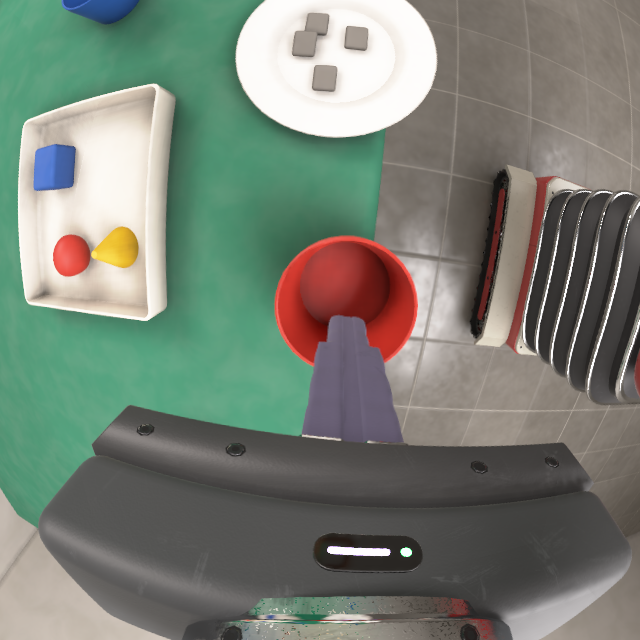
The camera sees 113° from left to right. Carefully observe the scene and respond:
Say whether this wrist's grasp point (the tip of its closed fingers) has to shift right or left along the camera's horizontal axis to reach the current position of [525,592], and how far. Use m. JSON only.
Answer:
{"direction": "right", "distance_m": 0.020}

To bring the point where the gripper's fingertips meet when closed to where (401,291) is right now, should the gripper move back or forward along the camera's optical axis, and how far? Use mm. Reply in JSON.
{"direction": "forward", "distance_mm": 68}

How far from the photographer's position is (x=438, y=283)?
1089mm

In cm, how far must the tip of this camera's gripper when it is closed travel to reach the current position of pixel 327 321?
12.1

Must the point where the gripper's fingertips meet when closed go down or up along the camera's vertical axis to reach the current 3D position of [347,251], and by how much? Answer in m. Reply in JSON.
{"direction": "up", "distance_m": 0.074}

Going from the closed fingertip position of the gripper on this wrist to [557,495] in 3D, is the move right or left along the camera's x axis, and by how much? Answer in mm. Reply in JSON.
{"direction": "right", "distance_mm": 43}

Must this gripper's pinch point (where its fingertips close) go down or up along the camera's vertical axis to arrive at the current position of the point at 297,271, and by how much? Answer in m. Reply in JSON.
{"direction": "up", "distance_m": 0.052}

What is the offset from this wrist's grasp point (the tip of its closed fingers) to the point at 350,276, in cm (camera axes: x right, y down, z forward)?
(1.3, -5.1, 10.4)

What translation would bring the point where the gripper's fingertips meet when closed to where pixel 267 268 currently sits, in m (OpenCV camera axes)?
(-0.068, -0.060, 0.110)

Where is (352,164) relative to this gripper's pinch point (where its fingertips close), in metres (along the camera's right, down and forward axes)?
(0.014, -0.154, 0.073)

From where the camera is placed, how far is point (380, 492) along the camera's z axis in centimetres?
6.0

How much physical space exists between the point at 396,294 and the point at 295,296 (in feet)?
0.306

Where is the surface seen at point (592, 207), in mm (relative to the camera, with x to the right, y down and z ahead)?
(658, -272, 560)

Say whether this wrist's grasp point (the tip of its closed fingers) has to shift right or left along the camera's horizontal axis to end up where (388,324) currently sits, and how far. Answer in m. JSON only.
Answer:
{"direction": "right", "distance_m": 0.046}

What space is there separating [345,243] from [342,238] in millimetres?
76

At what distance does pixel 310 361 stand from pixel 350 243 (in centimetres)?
11.9

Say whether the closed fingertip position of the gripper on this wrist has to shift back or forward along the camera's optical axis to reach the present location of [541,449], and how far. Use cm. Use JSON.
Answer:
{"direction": "back", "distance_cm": 13.5}

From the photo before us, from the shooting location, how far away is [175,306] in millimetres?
337

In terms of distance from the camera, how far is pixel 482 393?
1.223m

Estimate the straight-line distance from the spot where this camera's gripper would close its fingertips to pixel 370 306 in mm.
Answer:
120
